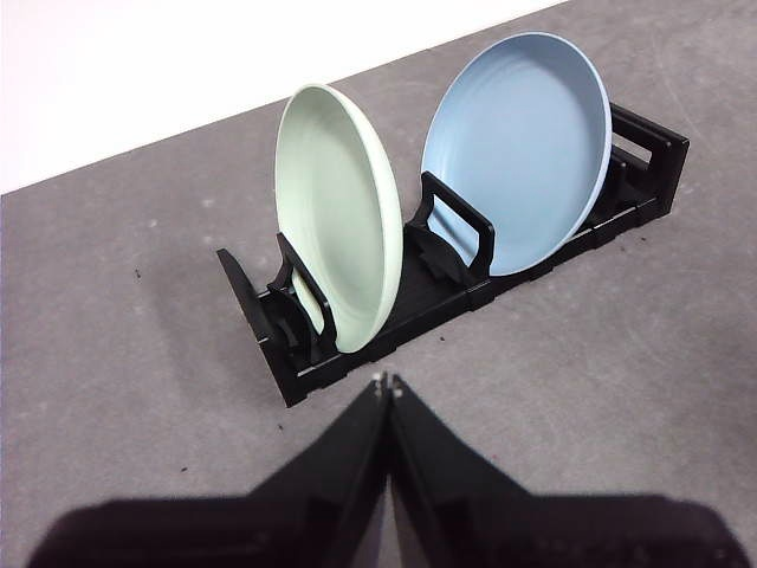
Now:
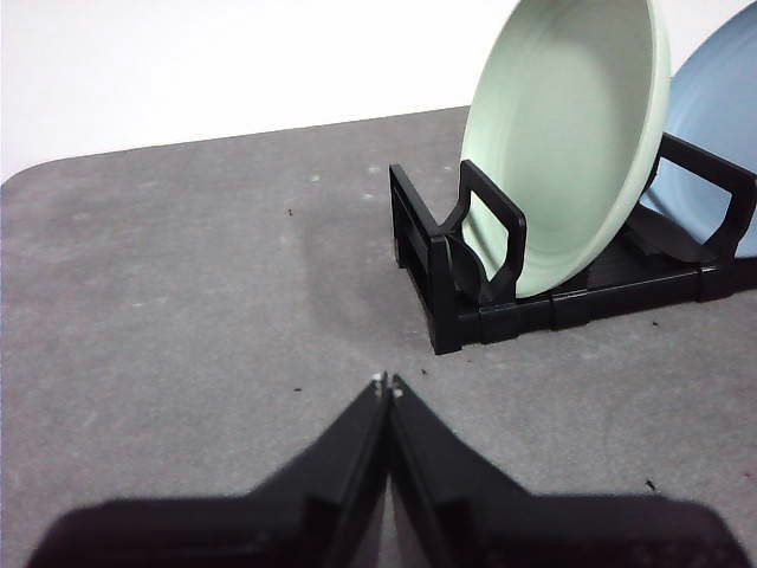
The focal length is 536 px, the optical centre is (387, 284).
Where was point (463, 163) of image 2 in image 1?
[278, 235]
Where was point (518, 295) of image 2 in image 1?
[340, 350]
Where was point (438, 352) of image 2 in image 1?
[289, 404]
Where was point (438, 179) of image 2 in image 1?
[268, 207]
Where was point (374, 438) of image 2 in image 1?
on the gripper
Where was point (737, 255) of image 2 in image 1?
[491, 274]
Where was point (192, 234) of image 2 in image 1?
[49, 320]
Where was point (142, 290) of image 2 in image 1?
[21, 398]
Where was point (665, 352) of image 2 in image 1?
[448, 364]
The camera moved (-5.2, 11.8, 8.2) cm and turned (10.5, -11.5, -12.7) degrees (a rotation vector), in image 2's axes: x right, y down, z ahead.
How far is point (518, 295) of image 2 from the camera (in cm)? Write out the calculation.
Match in image 1: (340, 350)
Lens distortion: small
With the camera's turn undone = (340, 350) rotated by (-10.5, 11.5, 12.7) degrees = (422, 452)
Shift in y = 452 − 295 = 157 px
Pixels from centre = 452 − 284 = 168 px
Depth = (focal length × move down − pixels from centre × move ahead) / shift = (536 × 11.8 − 168 × 8.2) / 157 = (6324.8 − 1377.6) / 157 = 4947.2 / 157 = 31.5 cm
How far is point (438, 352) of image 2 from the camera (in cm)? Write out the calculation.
Match in image 1: (289, 404)
Lens distortion: small
With the camera's turn undone = (289, 404) rotated by (-10.5, 11.5, 12.7) degrees = (359, 494)
Shift in y = 494 − 352 = 142 px
Pixels from centre = 494 − 284 = 210 px
Depth = (focal length × move down − pixels from centre × move ahead) / shift = (536 × 11.8 − 210 × 8.2) / 142 = (6324.8 − 1722) / 142 = 4602.8 / 142 = 32.4 cm
